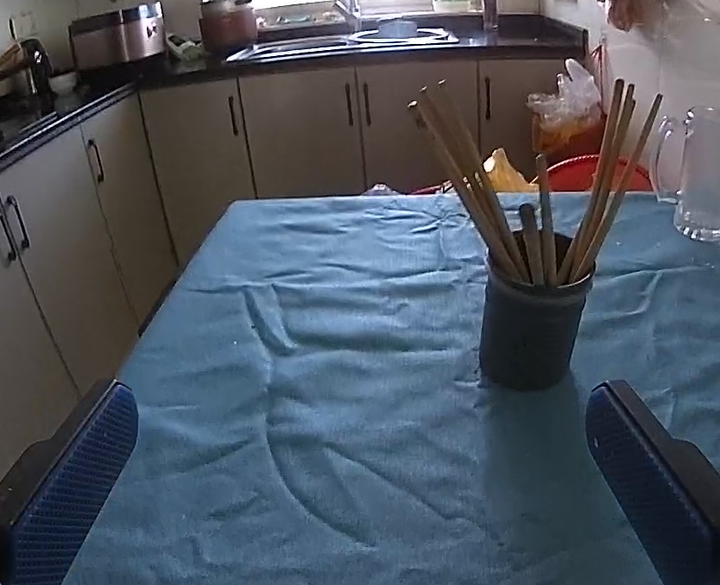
The scene depth at the blue tablecloth seen at column 350, row 501 is 0.3 meters.
Pixel column 426, row 6 lies at a distance from the blue tablecloth seen at column 350, row 501 of about 2.0 meters.
The dark round holder seen at column 532, row 333 appears at a camera distance of 0.4 meters.
